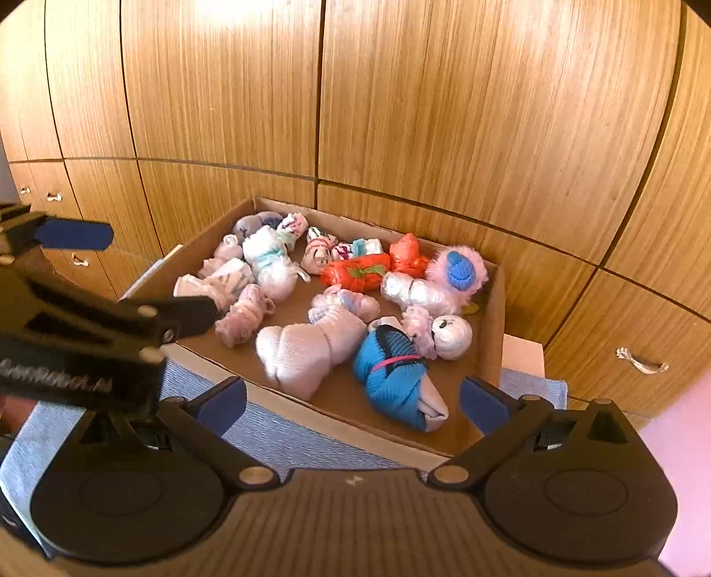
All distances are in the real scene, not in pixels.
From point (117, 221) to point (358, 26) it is 56 centimeters.
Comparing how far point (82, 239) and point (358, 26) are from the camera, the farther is point (358, 26).
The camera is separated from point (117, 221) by 52 centimeters.
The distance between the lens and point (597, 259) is 27 centimeters.
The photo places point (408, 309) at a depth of 27 centimeters.
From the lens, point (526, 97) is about 21 centimeters away.
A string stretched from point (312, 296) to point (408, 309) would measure 10 centimeters.
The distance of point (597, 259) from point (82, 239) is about 45 centimeters.
